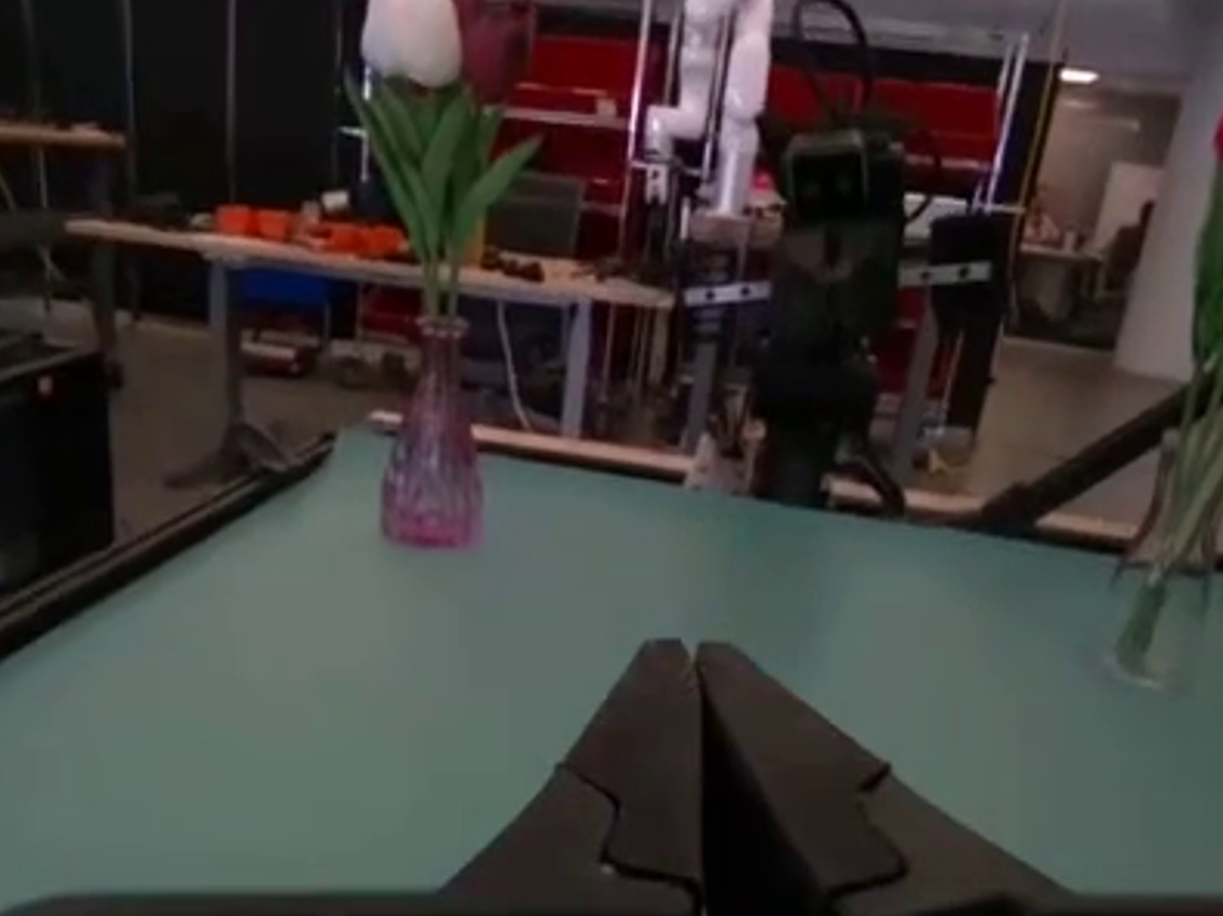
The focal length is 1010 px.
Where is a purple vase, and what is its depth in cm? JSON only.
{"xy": [431, 487], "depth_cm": 65.7}
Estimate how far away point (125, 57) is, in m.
4.614
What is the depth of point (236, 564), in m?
0.601
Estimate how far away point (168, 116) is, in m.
4.693
